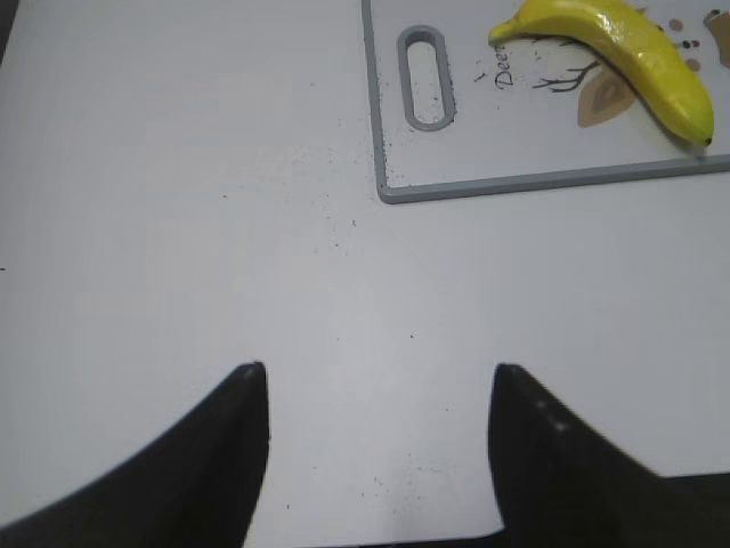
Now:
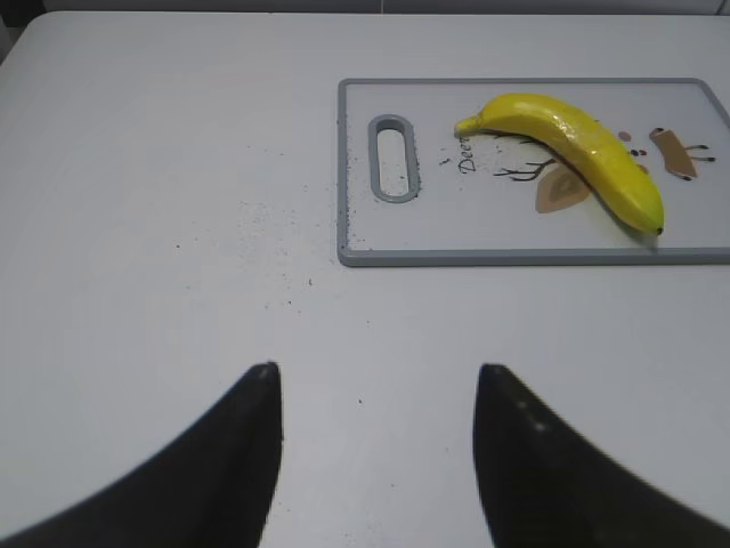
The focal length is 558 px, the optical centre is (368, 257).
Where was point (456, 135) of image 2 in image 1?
[491, 43]
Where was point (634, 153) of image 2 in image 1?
[686, 45]
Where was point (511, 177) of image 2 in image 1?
[551, 88]
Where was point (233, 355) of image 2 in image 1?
[291, 301]
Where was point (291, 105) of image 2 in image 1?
[314, 25]
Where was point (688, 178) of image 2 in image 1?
out of view
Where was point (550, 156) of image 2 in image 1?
[593, 59]
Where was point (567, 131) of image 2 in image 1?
[612, 32]
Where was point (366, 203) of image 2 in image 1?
[401, 135]
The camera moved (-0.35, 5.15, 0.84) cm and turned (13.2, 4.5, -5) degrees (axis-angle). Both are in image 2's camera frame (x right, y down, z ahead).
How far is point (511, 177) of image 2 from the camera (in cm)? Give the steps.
In image 1: (551, 88)
Lens distortion: small
Without the rotation = (551, 88) rotated by (-13.2, -4.5, 5) degrees = (505, 237)
Shift in y = 237 - 177 = 60 px
Pixels from centre = 237 - 257 = -20 px
Depth = (focal length · move down - pixels from centre · move ahead) / shift = (558 · 5.15 - (-20) · 0.84) / 60 = (2873.7 - (-16.8)) / 60 = 2890.5 / 60 = 48.2 cm
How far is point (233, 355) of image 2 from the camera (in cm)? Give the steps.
In image 1: (291, 301)
Lens distortion: small
Without the rotation = (291, 301) rotated by (-13.2, -4.5, 5) degrees = (231, 427)
Shift in y = 427 - 355 = 72 px
Pixels from centre = 427 - 257 = 170 px
Depth = (focal length · move down - pixels from centre · move ahead) / shift = (558 · 5.15 - 170 · 0.84) / 72 = (2873.7 - 142.8) / 72 = 2730.9 / 72 = 37.9 cm
